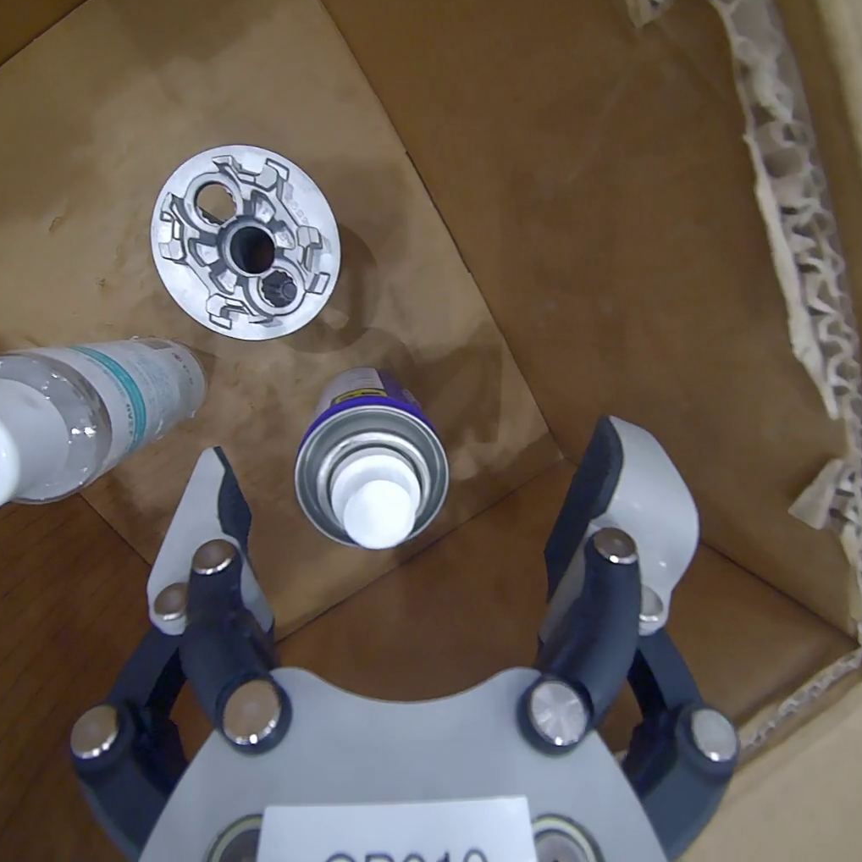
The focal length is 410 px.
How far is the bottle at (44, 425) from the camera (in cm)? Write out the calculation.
Physical span ≈ 4.4 cm
Endpoints: (30, 351), (59, 500)
Apparent span = √((59 − 30)² + (500 − 351)²) = 152 px
Distance from the camera = focal length × physical span ÷ apparent span = 410 × 4.4 ÷ 152 = 11.9 cm
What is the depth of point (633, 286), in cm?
9.9
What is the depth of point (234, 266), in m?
0.143
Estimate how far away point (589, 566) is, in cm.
7.7
